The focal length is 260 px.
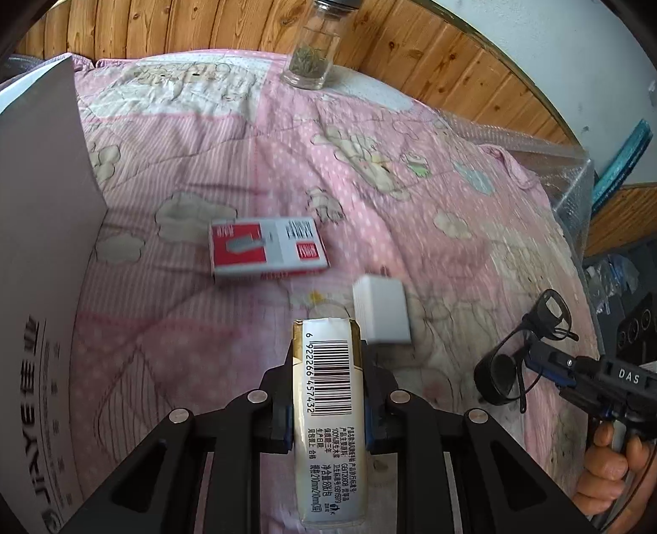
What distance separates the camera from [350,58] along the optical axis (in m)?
0.350

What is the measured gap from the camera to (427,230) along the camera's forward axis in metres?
0.235

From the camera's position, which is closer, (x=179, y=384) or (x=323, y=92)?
(x=179, y=384)

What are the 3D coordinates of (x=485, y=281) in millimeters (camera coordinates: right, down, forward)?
(163, 13, 234)

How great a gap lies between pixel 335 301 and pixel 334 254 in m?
0.036

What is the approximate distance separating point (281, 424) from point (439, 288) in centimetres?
17.4

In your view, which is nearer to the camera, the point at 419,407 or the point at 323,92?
the point at 419,407

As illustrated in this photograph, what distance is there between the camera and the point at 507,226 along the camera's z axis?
1.071ft

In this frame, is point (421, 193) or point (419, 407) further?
point (421, 193)

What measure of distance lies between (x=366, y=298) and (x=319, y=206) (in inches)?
3.38

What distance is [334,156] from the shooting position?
239 mm

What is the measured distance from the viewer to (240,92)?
0.864 ft

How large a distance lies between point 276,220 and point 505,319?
0.237 m

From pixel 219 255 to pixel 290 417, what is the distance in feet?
0.319

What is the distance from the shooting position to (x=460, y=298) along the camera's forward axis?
8.13 inches

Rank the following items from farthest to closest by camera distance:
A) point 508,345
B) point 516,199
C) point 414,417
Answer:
point 516,199 → point 508,345 → point 414,417

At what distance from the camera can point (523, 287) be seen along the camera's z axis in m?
0.263

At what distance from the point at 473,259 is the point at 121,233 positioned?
0.311 m

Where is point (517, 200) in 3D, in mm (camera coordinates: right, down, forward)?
(384, -141, 416)

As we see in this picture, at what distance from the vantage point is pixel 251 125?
0.230 m

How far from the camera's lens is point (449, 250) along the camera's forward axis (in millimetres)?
233

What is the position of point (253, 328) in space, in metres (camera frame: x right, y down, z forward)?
(-0.042, 0.034, 0.137)

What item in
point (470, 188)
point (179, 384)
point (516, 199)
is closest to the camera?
point (179, 384)
